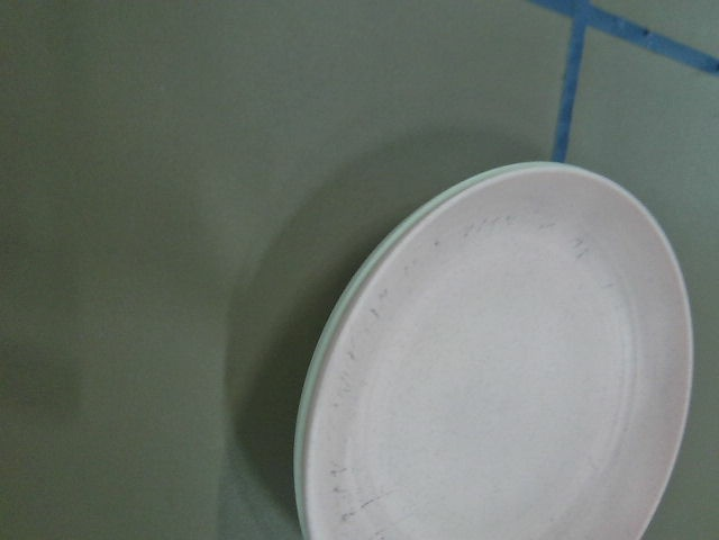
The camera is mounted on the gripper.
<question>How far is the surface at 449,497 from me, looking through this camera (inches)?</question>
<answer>9.8 inches, roughly.</answer>
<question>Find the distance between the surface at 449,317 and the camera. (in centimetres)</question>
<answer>The surface at 449,317 sits about 23.2 centimetres away.</answer>
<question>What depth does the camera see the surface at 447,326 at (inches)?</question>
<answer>Looks like 9.1 inches.</answer>
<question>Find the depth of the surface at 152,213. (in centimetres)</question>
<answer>About 18.1 centimetres.</answer>
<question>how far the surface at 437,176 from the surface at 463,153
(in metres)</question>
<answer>My estimate is 0.017 metres.</answer>
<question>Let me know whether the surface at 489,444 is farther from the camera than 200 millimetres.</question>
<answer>yes</answer>
